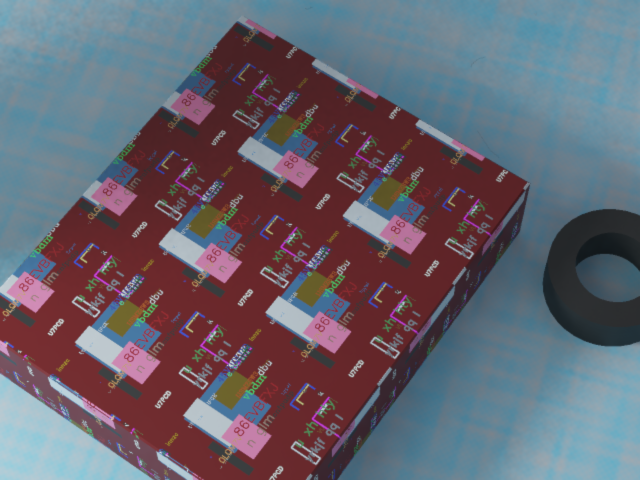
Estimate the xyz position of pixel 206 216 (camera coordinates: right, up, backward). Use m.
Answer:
(-0.045, 0.009, -0.664)

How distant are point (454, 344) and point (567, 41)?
0.16 metres

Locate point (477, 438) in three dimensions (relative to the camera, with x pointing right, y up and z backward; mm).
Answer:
(63, -79, -665)

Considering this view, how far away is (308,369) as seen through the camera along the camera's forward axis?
0.63 metres

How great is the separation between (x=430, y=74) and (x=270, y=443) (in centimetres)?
20.9

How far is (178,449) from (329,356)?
0.07 metres

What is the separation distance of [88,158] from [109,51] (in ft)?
0.19

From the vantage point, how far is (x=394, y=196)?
2.193 feet

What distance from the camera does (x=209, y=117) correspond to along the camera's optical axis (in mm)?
686

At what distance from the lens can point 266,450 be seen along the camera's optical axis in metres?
0.62

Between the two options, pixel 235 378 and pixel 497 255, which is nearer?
pixel 235 378

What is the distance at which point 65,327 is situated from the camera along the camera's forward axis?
64.2 centimetres

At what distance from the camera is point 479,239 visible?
0.66 meters

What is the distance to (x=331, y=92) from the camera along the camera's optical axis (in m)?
0.69

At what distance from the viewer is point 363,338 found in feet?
2.10

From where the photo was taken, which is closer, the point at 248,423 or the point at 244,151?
the point at 248,423

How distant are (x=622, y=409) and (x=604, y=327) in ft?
0.11

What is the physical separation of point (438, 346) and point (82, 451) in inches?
5.93

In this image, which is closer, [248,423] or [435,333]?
[248,423]

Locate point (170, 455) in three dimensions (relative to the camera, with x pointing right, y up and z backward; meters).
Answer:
(-0.055, -0.080, -0.617)

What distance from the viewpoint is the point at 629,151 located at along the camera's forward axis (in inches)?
28.66
